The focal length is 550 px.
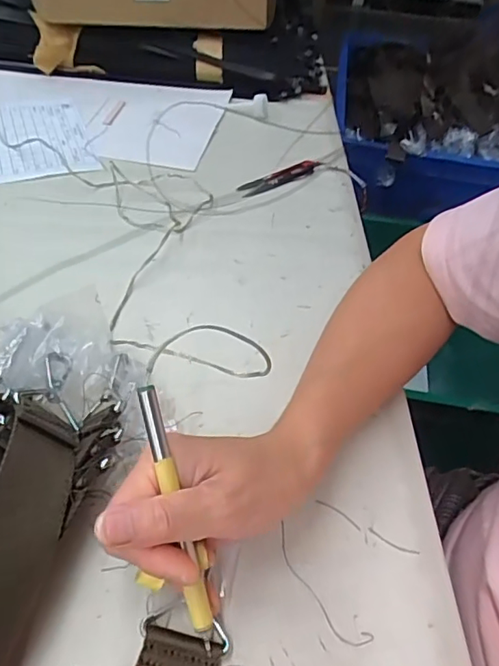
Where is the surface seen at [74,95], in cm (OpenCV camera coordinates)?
(-25.7, -35.0, 79.9)

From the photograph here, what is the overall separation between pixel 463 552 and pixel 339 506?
14.1 cm

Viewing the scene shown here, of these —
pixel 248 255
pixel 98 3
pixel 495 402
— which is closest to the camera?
pixel 248 255

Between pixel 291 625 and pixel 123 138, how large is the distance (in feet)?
2.015

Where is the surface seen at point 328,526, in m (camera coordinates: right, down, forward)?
(0.048, 0.118, 0.336)

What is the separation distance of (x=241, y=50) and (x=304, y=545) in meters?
0.791

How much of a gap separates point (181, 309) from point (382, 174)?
1.013m

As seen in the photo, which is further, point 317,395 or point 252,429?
point 252,429

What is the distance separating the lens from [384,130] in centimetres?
137.9

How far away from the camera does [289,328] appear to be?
46.7 centimetres

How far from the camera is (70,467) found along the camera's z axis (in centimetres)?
31.3

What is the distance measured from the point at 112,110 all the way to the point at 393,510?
2.238 feet

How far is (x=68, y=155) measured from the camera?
26.07 inches

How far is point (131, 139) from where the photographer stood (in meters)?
0.716

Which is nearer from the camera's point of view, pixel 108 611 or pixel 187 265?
pixel 108 611

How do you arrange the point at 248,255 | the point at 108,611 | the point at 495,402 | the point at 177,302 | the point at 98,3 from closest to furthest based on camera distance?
the point at 108,611 < the point at 177,302 < the point at 248,255 < the point at 98,3 < the point at 495,402

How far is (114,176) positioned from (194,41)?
39.0 centimetres

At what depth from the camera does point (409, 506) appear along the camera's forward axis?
1.136 feet

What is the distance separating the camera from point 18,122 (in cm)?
69.9

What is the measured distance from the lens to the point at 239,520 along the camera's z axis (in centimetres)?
26.7

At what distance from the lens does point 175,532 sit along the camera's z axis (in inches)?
9.89

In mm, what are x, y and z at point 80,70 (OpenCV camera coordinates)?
(-267, -415, 859)

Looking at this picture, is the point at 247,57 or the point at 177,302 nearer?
the point at 177,302
